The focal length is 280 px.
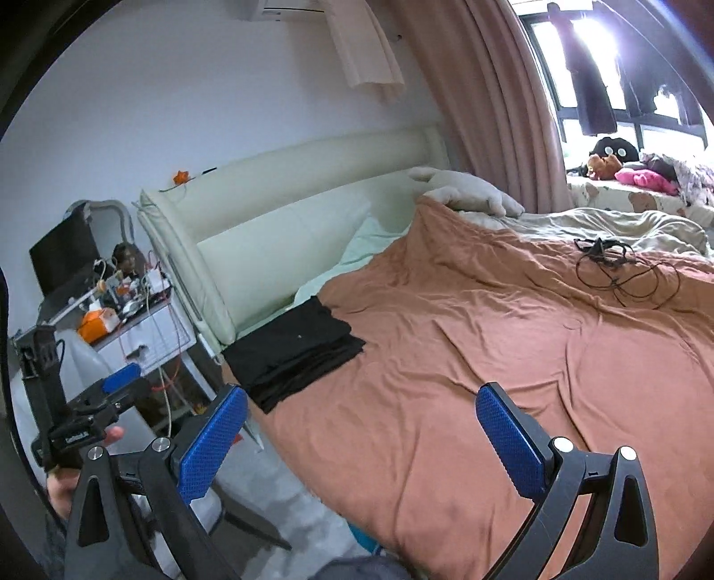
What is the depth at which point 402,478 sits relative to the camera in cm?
37.0

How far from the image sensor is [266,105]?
3.408ft

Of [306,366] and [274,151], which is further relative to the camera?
[274,151]

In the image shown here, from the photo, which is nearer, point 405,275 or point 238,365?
point 238,365

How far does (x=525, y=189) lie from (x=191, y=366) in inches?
74.87

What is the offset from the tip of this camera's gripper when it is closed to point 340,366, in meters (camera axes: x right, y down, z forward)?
(-0.052, 0.107, 0.543)

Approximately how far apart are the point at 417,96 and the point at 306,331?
1.83 meters

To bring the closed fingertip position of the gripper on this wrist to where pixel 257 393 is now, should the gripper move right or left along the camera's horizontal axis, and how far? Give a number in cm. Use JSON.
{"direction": "left", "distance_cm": 24.1}

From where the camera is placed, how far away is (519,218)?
1185 mm

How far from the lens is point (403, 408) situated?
0.50 m

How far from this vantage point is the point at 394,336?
2.409 feet

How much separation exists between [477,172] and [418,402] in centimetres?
163.9

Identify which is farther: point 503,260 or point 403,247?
point 403,247

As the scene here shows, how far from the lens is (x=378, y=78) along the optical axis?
114.9 cm

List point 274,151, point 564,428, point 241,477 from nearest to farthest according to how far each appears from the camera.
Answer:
point 564,428 < point 241,477 < point 274,151

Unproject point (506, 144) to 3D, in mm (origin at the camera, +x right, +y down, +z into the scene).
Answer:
(876, -984, 1279)

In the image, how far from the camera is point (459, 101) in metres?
1.32

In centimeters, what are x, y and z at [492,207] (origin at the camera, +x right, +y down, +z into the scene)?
(62.3, -47.7, 114.4)

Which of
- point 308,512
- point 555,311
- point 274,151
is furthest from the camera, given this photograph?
point 274,151

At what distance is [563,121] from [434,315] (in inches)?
89.79

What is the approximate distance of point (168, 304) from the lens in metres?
0.65

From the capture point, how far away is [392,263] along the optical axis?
1.14m

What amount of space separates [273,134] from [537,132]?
1434mm

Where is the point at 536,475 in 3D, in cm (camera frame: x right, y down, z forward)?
(5.6, 5.3, 6.2)

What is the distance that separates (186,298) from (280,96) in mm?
1096

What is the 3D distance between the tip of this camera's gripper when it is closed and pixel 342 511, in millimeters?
366

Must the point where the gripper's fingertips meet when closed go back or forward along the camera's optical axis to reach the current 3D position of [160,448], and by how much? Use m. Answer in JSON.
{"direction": "back", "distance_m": 0.064}
